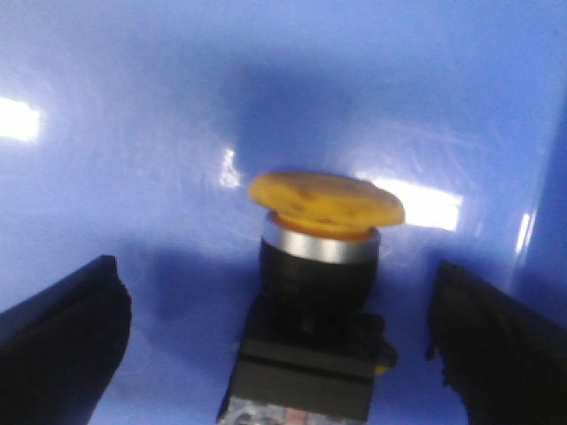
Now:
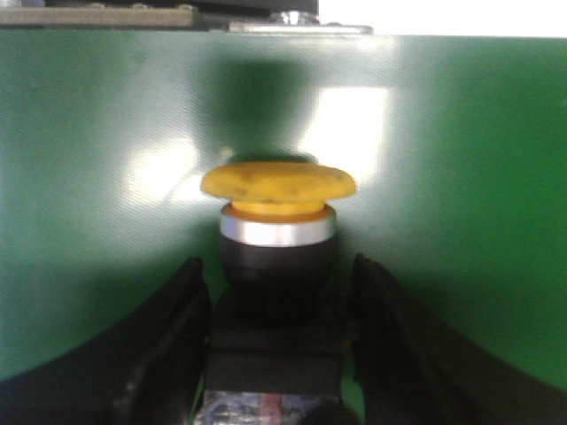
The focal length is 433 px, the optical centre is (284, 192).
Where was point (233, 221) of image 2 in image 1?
moved
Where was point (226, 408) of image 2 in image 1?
moved
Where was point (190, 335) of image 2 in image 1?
on the gripper
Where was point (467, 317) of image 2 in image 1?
out of view
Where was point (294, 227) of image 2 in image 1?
moved
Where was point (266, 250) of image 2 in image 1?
moved
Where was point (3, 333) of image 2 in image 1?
out of view
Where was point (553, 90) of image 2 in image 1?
out of view
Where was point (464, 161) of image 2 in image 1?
out of view
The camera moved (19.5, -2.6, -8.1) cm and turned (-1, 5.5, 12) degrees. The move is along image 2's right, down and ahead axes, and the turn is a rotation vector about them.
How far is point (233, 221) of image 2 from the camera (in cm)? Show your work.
In image 1: it moved, so can't triangulate
Depth ≈ 11.0 cm
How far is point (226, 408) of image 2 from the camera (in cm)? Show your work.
In image 1: it moved, so can't triangulate
Depth ≈ 11.0 cm
